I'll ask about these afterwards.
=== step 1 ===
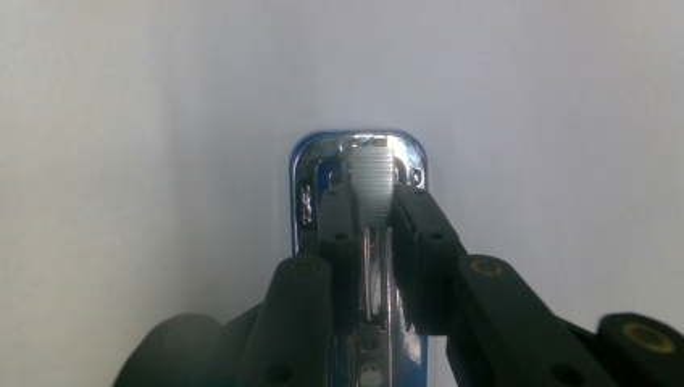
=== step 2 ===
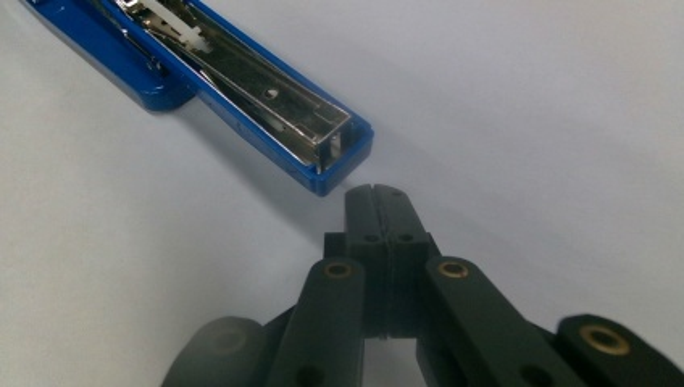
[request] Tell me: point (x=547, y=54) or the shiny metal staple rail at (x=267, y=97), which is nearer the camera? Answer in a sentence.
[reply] In the depth comparison of point (x=547, y=54) and the shiny metal staple rail at (x=267, y=97), the closer one is the shiny metal staple rail at (x=267, y=97).
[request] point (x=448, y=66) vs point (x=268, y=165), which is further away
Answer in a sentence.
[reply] Between point (x=448, y=66) and point (x=268, y=165), the greater distance from the camera belongs to point (x=448, y=66).
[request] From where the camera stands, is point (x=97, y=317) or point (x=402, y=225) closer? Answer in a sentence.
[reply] Between point (x=97, y=317) and point (x=402, y=225), the one more in the foreground is point (x=402, y=225).
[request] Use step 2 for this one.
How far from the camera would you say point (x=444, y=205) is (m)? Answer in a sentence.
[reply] Measured from the camera, point (x=444, y=205) is 0.126m away.
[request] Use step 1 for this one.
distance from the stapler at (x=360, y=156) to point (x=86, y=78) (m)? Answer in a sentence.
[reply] Measured in 3D, the distance from the stapler at (x=360, y=156) to point (x=86, y=78) is 0.133m.
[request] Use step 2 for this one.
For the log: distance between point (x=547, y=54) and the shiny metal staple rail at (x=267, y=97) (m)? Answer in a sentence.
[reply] The distance separating point (x=547, y=54) and the shiny metal staple rail at (x=267, y=97) is roughly 0.133m.
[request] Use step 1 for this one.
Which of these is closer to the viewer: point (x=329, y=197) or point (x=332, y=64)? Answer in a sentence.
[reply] Of point (x=329, y=197) and point (x=332, y=64), the lower depth value goes to point (x=329, y=197).
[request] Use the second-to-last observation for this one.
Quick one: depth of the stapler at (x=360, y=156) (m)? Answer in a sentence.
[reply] The stapler at (x=360, y=156) lies at roughly 0.098m from the camera.
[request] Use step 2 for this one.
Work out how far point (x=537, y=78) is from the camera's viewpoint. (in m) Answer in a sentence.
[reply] The camera is separated from point (x=537, y=78) by 0.151m.
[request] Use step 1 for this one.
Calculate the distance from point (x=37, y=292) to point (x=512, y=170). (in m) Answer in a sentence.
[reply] A string stretched from point (x=37, y=292) to point (x=512, y=170) would measure 0.213m.
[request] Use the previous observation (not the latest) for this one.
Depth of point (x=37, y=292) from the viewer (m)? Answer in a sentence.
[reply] From the look of it, point (x=37, y=292) is 0.151m from the camera.
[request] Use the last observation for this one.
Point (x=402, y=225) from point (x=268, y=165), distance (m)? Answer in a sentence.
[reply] The distance of point (x=402, y=225) from point (x=268, y=165) is about 0.068m.
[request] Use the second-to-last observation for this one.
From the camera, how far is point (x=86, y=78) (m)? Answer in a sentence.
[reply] The range from the camera to point (x=86, y=78) is 0.151m.
